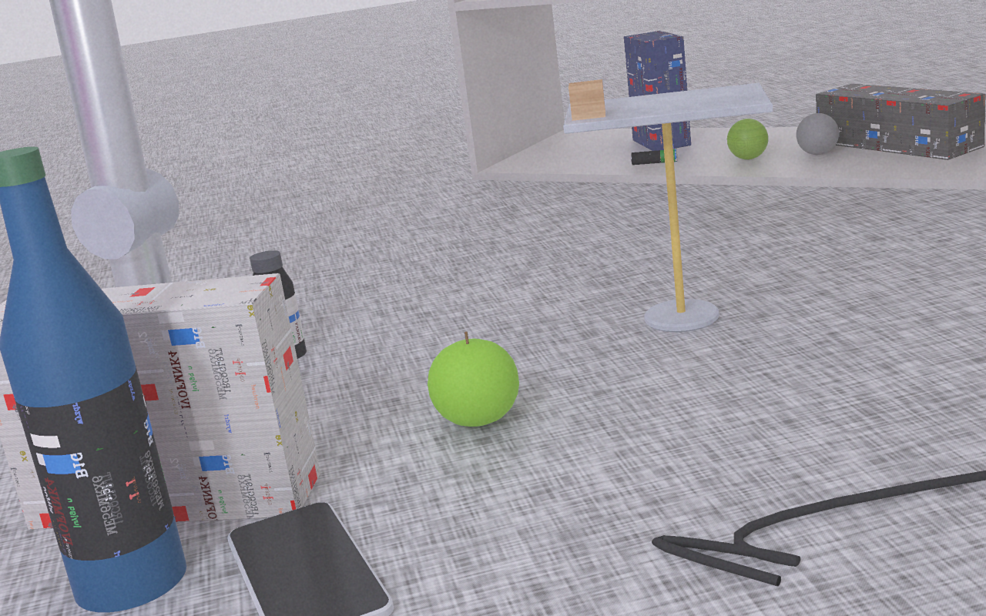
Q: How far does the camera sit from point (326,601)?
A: approximately 72.0 centimetres
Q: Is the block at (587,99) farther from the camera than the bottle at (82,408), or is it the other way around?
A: the block
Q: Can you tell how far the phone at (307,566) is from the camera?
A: approximately 76.2 centimetres
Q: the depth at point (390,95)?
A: approximately 264.6 centimetres
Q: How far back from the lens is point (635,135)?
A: approximately 179.8 centimetres
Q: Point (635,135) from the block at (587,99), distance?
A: approximately 80.3 centimetres
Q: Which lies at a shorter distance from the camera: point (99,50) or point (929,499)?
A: point (929,499)
